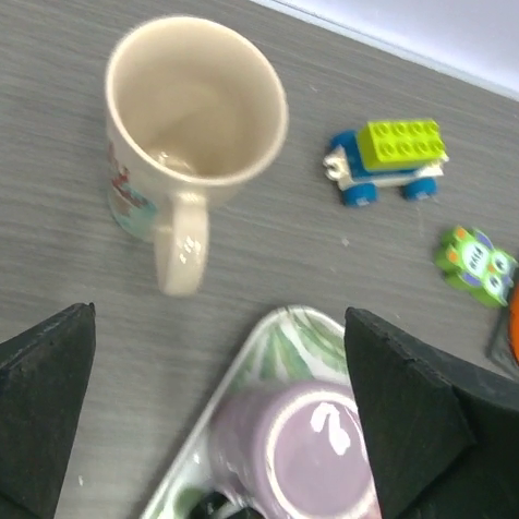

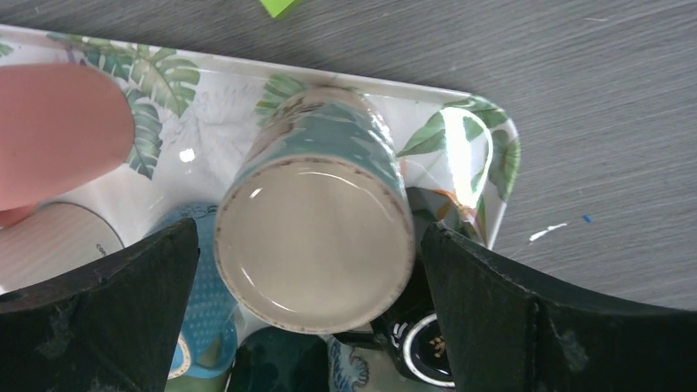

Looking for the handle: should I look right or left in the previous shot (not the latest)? left
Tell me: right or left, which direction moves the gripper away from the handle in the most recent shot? right
